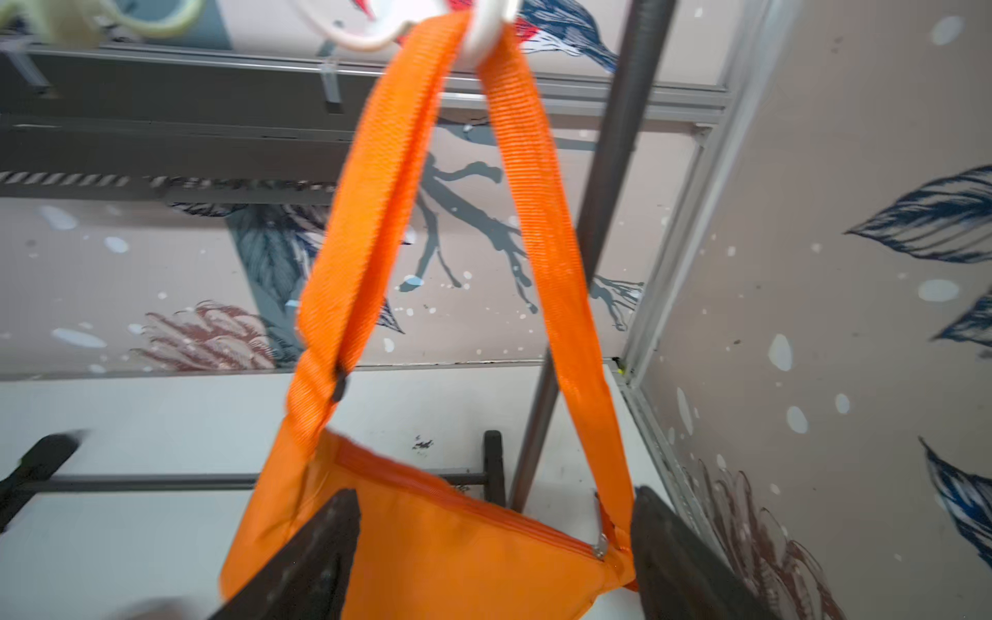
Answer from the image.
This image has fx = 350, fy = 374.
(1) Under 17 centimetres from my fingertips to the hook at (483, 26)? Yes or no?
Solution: yes
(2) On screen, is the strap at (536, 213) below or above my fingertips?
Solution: above
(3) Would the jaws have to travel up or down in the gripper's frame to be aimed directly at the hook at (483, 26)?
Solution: up
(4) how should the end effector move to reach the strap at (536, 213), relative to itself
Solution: 1.6 centimetres to the right; 5.6 centimetres up; 8.0 centimetres forward
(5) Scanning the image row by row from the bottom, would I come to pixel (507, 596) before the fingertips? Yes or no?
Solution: yes
